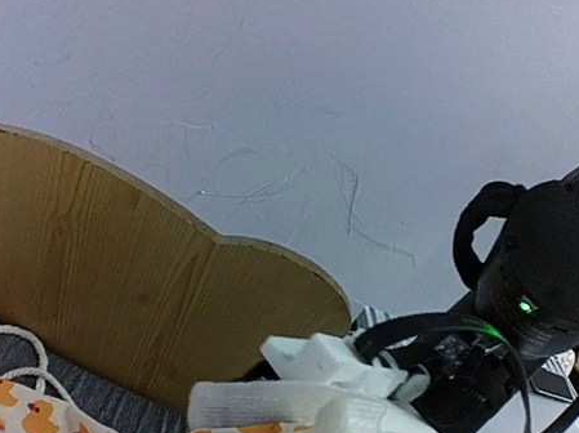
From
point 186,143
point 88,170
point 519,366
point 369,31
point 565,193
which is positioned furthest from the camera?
point 186,143

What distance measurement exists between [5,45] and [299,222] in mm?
457

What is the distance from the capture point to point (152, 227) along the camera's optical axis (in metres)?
0.249

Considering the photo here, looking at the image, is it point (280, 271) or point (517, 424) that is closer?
point (280, 271)

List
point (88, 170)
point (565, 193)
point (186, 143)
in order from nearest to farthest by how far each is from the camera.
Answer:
1. point (565, 193)
2. point (88, 170)
3. point (186, 143)

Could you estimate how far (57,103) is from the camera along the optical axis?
19.40 inches

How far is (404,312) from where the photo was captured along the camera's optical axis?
681 mm

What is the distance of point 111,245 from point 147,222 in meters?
0.033

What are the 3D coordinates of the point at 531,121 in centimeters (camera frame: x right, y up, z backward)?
(31.9, 12.9, -51.5)

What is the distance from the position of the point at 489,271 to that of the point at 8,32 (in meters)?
0.574

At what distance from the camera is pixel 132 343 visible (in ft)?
0.987

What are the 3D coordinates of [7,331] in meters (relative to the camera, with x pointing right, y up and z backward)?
(-0.230, -0.090, -0.299)

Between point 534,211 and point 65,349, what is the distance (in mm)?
340

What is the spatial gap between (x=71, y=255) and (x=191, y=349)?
0.346 ft

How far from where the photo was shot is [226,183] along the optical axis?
55.8 cm

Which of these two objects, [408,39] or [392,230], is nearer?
[408,39]

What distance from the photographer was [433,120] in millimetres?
520

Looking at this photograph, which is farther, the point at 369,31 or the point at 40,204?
the point at 369,31

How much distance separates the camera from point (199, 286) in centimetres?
26.8

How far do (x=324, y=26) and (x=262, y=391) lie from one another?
43.9 centimetres

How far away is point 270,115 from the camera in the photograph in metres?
0.515

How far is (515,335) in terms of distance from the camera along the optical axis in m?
0.148

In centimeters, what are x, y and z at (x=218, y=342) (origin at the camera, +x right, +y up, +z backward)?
(-4.9, -8.5, -29.1)
